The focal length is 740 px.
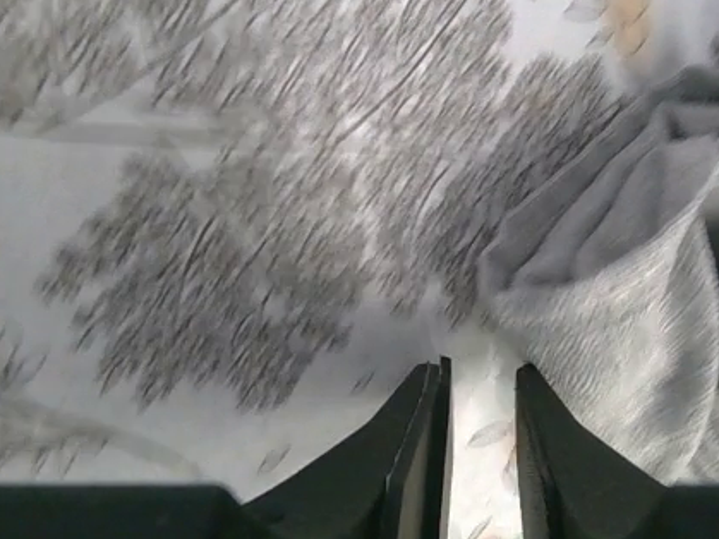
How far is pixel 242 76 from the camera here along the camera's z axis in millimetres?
122

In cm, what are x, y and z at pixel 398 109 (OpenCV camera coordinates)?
(0.8, -2.9, 13.5)

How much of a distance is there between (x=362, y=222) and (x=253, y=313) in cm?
2.5

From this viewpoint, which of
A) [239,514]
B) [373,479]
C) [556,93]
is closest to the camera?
[239,514]

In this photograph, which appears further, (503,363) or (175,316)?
(503,363)

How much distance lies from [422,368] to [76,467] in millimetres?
59

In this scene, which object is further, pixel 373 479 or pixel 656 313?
pixel 656 313

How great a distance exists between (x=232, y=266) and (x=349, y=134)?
0.030m

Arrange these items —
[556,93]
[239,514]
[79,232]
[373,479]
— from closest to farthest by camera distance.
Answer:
[239,514]
[373,479]
[79,232]
[556,93]

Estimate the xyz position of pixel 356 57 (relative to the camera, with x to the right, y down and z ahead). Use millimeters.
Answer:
(0, -36, 129)

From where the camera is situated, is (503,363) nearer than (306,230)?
No

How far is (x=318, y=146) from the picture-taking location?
130 mm

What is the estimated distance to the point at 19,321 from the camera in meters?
0.118

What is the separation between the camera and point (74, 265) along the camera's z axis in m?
0.119

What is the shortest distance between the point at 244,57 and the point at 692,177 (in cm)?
8.4

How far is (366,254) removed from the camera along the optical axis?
139mm

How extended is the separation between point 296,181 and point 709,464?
0.144 meters

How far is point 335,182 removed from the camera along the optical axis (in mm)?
133

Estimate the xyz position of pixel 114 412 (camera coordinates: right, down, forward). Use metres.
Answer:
(-0.039, 0.023, 0.127)

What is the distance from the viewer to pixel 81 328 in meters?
0.122

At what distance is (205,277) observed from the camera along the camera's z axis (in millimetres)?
128

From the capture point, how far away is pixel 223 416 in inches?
5.34
